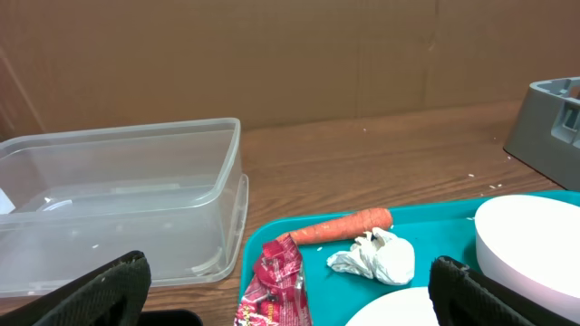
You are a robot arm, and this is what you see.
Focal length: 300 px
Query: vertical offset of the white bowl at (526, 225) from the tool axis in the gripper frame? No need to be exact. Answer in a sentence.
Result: Go 9 cm down.
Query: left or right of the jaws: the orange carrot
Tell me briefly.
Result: Confirmed: right.
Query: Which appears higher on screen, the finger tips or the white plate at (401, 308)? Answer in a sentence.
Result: In the image, the finger tips appear higher than the white plate at (401, 308).
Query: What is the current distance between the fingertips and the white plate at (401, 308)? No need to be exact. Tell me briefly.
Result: Around 19 cm to the white plate at (401, 308).
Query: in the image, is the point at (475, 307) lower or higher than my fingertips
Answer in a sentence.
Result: The point at (475, 307) is lower in the image.
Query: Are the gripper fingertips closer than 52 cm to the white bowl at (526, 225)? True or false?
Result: True.
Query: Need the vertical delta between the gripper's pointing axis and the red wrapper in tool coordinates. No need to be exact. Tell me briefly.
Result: Roughly 14 cm down.
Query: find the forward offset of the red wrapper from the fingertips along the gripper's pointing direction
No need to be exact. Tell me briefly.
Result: 10 cm or so.
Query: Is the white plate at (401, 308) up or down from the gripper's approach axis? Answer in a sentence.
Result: Shift down.
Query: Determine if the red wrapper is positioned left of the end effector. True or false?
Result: True.
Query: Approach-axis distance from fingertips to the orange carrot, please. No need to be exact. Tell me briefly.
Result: Approx. 18 cm.
